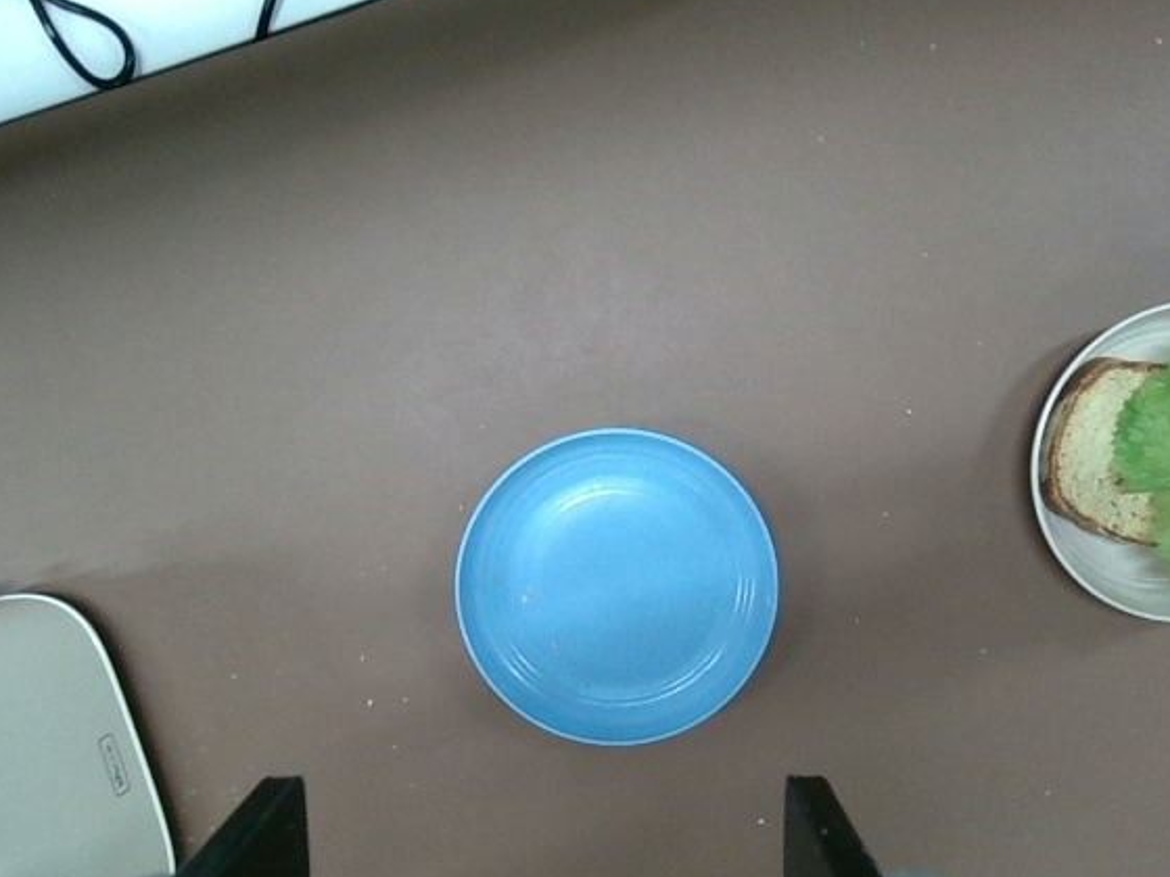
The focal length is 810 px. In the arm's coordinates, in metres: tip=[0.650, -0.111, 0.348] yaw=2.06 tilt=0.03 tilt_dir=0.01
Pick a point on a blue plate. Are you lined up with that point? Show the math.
Blue plate: at (619, 573)
Where the gripper would land: (592, 522)
Error right in the image ≈ 0.017 m
Error up in the image ≈ -0.033 m
Image right, in the arm's axes = (cos(yaw), sin(yaw)) = (cos(2.06), sin(2.06)) = (-0.470, 0.883)
Image up, in the arm's axes = (-sin(yaw), cos(yaw)) = (-0.883, -0.470)
Move = error right * image right + error up * image up = 0.017 * (-0.470, 0.883) + (-0.033) * (-0.883, -0.470) = (0.021, 0.031) m
New position = tip + move = (0.650, -0.111) + (0.021, 0.031) = (0.671, -0.080) m
Distance to move = sqrt(0.021^2 + 0.031^2) = 0.037 m
Lined up (within 0.02 m)? 0.037 >= 0.02, so no
